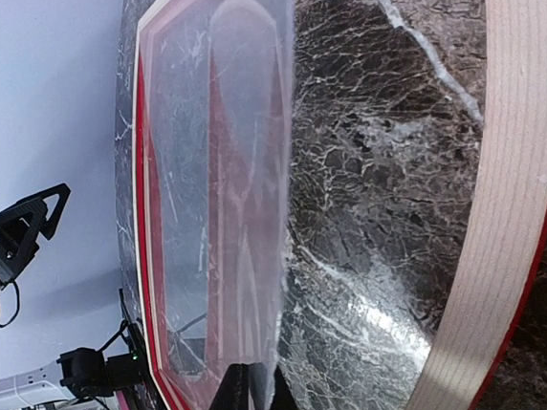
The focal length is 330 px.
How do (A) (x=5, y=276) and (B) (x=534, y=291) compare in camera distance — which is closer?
(B) (x=534, y=291)

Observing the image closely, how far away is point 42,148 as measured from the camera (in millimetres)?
505

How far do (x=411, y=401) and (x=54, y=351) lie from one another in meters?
0.815

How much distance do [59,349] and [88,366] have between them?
0.873 ft

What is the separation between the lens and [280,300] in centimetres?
15.3

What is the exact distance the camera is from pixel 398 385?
0.320 ft

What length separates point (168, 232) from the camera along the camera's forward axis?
0.292 meters

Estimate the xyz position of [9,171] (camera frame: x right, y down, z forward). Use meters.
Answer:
(-0.498, -0.066, 0.476)

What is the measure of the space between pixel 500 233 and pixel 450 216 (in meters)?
0.016

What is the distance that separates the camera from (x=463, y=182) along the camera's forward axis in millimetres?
78

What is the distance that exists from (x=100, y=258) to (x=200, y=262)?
0.515 meters

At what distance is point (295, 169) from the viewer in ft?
0.449

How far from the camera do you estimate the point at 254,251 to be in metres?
0.169

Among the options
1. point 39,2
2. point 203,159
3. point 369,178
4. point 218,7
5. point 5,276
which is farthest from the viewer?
point 39,2

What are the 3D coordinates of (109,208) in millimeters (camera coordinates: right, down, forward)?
(-334, 7, 612)

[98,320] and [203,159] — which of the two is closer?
[203,159]

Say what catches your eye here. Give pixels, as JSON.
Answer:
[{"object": "clear sheet", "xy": [233, 171]}]

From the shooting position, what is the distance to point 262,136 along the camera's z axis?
0.154m
